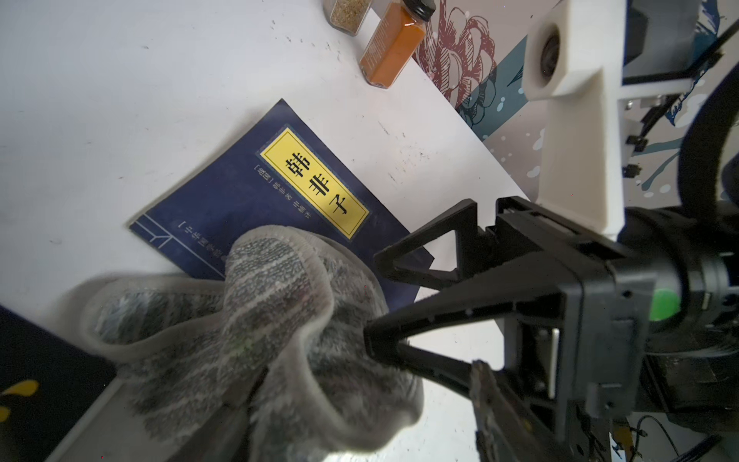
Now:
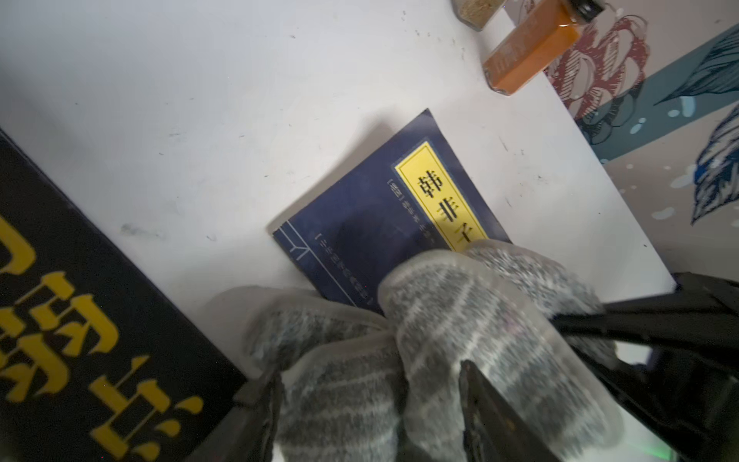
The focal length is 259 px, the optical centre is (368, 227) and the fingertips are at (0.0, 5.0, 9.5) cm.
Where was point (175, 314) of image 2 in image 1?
[14, 319]
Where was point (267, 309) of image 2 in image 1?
[106, 295]
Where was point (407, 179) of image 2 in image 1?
[274, 163]
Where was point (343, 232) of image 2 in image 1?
[210, 217]
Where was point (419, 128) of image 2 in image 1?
[277, 116]
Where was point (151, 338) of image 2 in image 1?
out of view
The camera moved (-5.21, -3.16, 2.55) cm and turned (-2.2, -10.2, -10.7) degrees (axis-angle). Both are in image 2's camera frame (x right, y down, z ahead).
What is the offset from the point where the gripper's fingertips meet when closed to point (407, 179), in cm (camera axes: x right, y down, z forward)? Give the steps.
In image 1: (274, 163)
Lens distortion: small
Corrected for the turn = (274, 163) rotated by (2.2, 10.2, 10.7) degrees = (336, 144)
Shift in x = 336 - 407 = -71 px
Pixels from centre = 336 - 368 = -32 px
Depth = (focal length * move right - pixels from centre * move ahead) / shift = (259 * (-5.21) - (-32) * 2.55) / (-71) = (-1349.39 - (-81.6)) / (-71) = -1267.79 / (-71) = 17.9 cm
Right of the camera: about 2.7 cm
Down from the camera: about -3.1 cm
Offset = (right, down, depth) - fingertips = (2.7, -3.1, 17.9) - (0.0, 5.0, 9.5) = (2.7, -8.1, 8.4) cm
Between the fingers? no
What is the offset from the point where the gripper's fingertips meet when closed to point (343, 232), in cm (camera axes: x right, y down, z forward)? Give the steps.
In image 1: (210, 217)
Lens distortion: small
Corrected for the turn = (210, 217) rotated by (2.2, 10.2, 10.7) degrees = (272, 186)
Shift in x = 272 - 343 = -71 px
Pixels from centre = 272 - 368 = -96 px
Depth = (focal length * move right - pixels from centre * move ahead) / shift = (259 * (-5.21) - (-96) * 2.55) / (-71) = (-1349.39 - (-244.8)) / (-71) = -1104.59 / (-71) = 15.6 cm
Right of the camera = (x - centre x) * depth / focal length = (343 - 368) * 15.6 / 259 = -1.5 cm
Down from the camera = (y - centre y) * depth / focal length = (232 - 227) * 15.6 / 259 = 0.3 cm
Offset = (right, down, depth) - fingertips = (-1.5, 0.3, 15.6) - (0.0, 5.0, 9.5) = (-1.5, -4.7, 6.1) cm
Between the fingers? no
